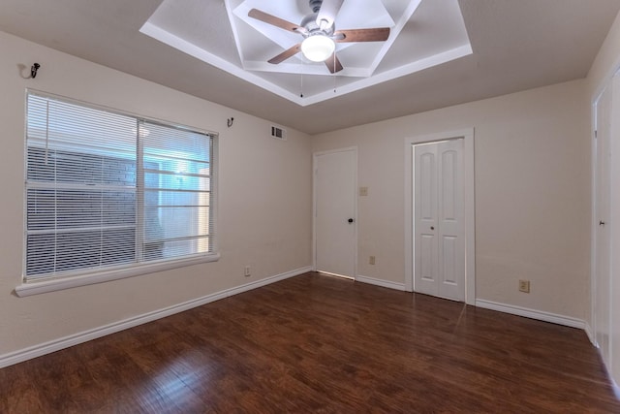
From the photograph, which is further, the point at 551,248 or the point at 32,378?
the point at 551,248

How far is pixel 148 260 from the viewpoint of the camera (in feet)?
9.34

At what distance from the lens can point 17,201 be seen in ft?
6.76

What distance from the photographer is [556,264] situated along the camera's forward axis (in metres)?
2.75

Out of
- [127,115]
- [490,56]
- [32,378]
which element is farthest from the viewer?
[127,115]

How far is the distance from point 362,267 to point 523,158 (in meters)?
2.46

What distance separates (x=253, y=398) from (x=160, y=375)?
2.41 feet

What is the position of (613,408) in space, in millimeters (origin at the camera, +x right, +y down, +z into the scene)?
(1786, 1185, 1579)

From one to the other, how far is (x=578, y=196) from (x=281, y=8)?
10.7 ft

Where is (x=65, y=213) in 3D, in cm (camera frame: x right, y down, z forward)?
(-210, 6, 231)

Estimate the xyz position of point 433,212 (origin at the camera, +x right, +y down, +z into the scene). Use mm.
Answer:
(1641, 77, 3566)

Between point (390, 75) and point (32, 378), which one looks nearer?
point (32, 378)

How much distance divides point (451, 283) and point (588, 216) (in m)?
1.49

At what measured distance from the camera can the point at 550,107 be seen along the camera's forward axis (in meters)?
2.79

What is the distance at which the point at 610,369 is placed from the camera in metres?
1.86

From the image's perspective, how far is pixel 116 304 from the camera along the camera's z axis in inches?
100

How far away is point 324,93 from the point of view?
328 centimetres

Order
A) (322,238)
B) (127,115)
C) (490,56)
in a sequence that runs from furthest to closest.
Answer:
(322,238) → (127,115) → (490,56)

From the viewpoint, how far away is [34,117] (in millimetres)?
2156

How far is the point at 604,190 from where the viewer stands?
202cm

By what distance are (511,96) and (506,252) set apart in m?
1.74

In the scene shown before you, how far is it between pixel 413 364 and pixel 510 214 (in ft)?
6.80
